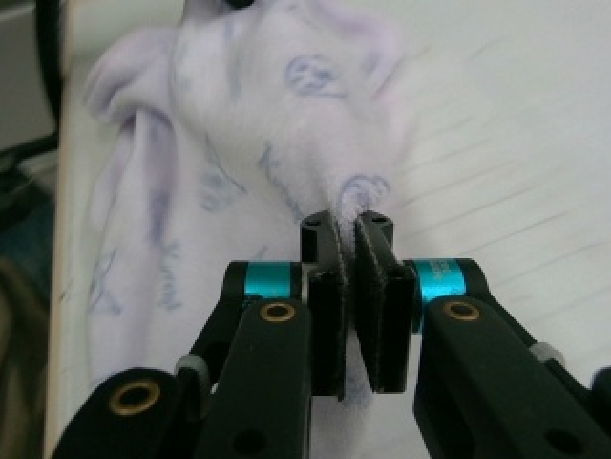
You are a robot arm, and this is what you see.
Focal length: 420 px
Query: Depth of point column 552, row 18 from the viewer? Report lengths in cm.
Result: 28.3 centimeters
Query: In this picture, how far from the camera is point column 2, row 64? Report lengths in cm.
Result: 170.1 centimeters
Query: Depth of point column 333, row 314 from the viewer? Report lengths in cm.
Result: 8.3 centimeters
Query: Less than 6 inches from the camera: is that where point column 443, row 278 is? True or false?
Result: true
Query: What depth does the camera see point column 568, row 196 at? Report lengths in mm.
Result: 202 millimeters
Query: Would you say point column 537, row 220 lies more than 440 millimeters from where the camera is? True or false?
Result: false
